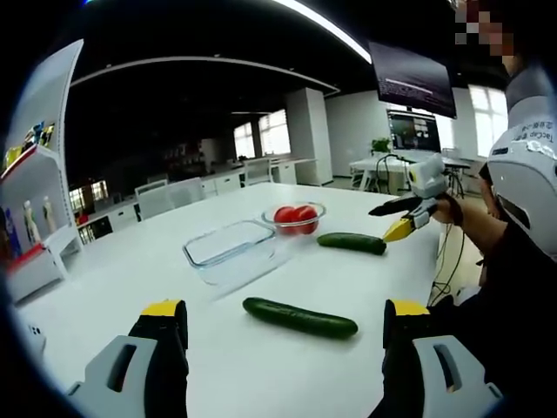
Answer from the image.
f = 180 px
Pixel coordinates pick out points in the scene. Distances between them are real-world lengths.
> How far off is pixel <366, 106> from pixel <164, 217>?
My estimate is 4.79 meters.
> Camera distance of pixel <330, 143>?
It's roughly 4.82 meters from the lens.
> Need to know the nearer one: pixel <211, 338> or pixel <290, 134>.
Pixel <211, 338> is in front.
